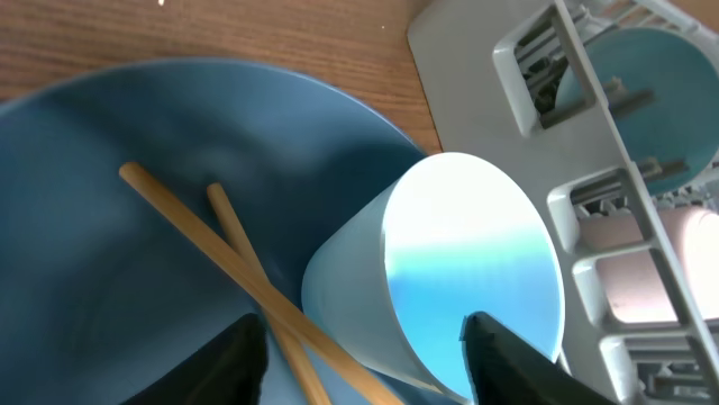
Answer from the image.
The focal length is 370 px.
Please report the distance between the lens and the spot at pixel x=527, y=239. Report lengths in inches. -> Close to 5.2 inches.
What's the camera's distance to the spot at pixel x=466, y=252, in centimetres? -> About 14.8 centimetres from the camera.
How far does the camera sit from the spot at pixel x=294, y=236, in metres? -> Depth: 0.173 metres.
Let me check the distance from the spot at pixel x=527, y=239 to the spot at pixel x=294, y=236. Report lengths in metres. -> Straight line: 0.101 metres.
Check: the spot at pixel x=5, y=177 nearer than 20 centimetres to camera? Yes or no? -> Yes
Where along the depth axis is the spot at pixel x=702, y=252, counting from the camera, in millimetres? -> About 177 millimetres from the camera.
